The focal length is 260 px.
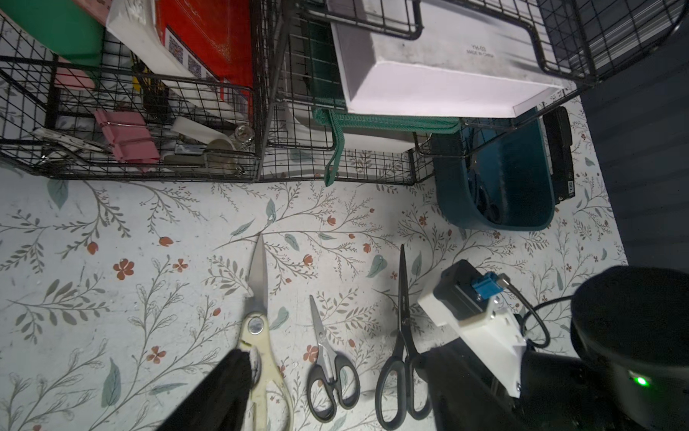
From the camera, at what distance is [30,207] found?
0.21 meters

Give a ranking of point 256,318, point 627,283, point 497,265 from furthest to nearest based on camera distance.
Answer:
point 497,265 → point 256,318 → point 627,283

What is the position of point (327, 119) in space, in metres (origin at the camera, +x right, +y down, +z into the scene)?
(-0.016, -0.080, 0.230)

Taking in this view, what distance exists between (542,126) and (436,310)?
42.8 centimetres

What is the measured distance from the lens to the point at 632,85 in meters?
0.57

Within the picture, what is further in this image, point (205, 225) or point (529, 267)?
point (529, 267)

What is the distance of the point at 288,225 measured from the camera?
0.972 ft

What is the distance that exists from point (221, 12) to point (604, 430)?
442mm

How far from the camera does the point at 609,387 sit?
0.522 ft

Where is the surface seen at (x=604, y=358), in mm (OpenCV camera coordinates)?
(138, 71, 142)

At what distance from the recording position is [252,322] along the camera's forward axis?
25.3 centimetres

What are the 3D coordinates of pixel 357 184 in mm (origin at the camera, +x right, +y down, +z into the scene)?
(17, -38, 341)

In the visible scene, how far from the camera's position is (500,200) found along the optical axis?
0.43 metres

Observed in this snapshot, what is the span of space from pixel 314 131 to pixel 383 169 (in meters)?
0.13

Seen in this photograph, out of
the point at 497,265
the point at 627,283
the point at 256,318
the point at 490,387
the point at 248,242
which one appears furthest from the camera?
the point at 497,265

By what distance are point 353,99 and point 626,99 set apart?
2.447ft

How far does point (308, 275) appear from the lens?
29.4 centimetres

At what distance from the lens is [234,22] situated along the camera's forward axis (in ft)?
0.91

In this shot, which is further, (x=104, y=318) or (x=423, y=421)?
(x=423, y=421)

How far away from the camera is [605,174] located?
60.9 centimetres

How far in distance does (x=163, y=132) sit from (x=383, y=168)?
0.26m

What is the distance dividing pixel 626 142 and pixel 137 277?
898 mm

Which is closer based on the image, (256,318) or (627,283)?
(627,283)
